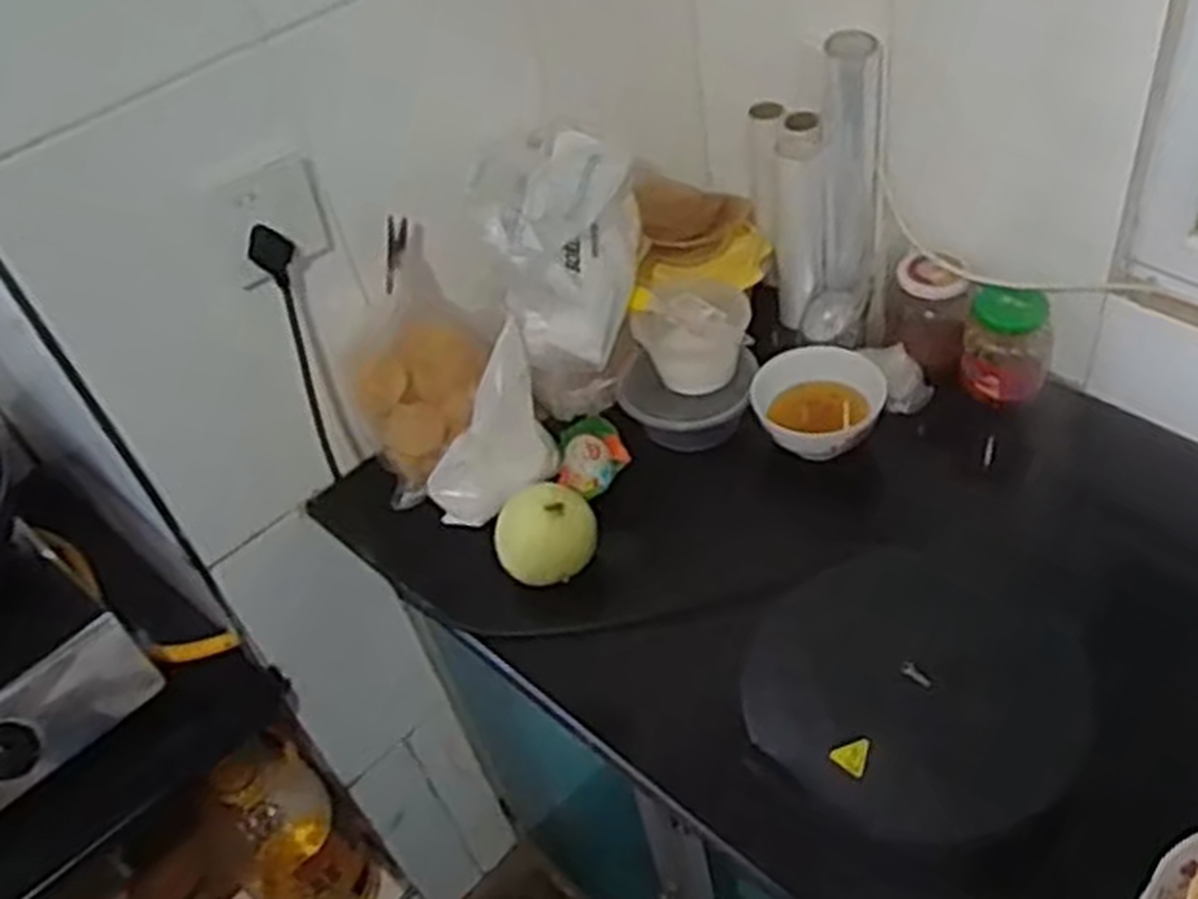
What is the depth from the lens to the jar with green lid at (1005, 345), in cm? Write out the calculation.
Edge pixels: (1005, 287), (1005, 405)
Real size across the line of sight ≈ 11.5 cm
Size in the image = 405 - 287 = 118 px
Focal length ≈ 1100 px
Depth = focal length * real size / size in the image = 1100 * 11.5 / 118 = 107.2 cm
